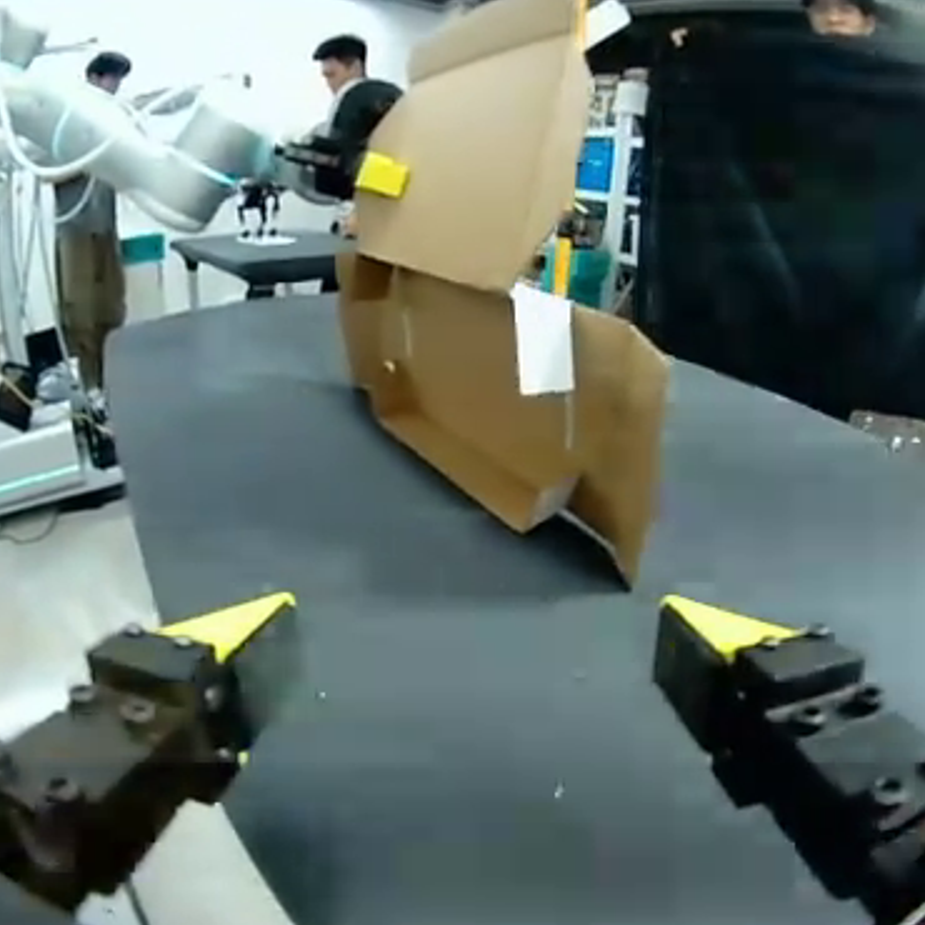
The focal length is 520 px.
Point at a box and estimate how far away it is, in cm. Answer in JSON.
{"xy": [473, 401], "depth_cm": 38.4}
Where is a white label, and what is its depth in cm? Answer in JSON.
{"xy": [541, 338], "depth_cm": 25.5}
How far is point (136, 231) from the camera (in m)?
2.30
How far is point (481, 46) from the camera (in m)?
0.27
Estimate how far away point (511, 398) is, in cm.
34.6
